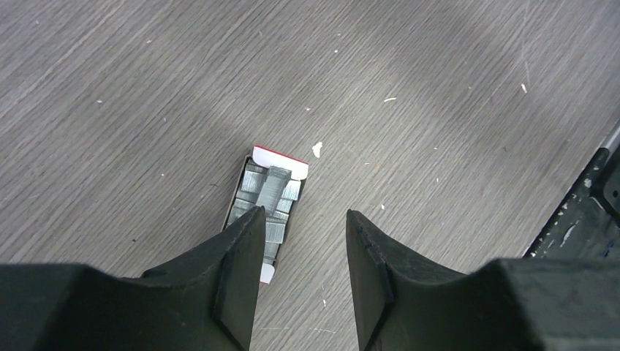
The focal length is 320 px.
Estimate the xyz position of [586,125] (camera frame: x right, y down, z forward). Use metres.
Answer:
(0.246, -0.046, 0.277)

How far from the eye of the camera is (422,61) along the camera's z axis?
0.232 m

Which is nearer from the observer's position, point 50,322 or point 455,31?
point 50,322

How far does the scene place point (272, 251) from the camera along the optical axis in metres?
0.197

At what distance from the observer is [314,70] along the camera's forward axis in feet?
0.690

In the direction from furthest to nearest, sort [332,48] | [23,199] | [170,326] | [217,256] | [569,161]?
[569,161] > [332,48] > [23,199] > [217,256] > [170,326]

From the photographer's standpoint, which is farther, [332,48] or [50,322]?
[332,48]

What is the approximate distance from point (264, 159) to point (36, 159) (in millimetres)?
123

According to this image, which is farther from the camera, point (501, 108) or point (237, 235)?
point (501, 108)

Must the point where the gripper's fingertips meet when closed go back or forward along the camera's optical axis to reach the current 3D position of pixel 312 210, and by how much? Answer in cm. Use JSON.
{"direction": "forward", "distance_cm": 6.3}

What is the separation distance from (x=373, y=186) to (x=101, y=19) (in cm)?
19.5

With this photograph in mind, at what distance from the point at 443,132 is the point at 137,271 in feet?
0.747

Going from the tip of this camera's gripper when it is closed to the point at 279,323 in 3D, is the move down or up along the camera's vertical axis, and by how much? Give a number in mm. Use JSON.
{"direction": "down", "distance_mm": 79}

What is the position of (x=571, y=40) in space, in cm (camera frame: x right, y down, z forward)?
(22.6, -11.8, 26.9)

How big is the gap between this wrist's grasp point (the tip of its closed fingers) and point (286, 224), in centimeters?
5.5

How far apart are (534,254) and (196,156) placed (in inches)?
11.04

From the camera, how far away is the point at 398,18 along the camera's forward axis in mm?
226

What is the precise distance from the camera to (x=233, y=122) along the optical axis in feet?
0.647

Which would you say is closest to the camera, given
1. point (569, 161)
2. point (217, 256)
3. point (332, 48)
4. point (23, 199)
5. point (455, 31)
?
point (217, 256)

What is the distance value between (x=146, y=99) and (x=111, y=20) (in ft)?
0.154

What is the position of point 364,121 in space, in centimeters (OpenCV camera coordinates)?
(3.8, -3.9, 22.1)

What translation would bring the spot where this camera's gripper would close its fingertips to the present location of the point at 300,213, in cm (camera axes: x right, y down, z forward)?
(-0.3, 0.6, 6.1)

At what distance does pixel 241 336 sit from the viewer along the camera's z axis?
9.6 centimetres

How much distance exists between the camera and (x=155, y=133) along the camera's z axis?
0.608 feet

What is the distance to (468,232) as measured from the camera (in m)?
0.246

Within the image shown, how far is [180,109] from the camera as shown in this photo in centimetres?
18.9

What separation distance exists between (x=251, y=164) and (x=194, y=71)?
6.6 centimetres
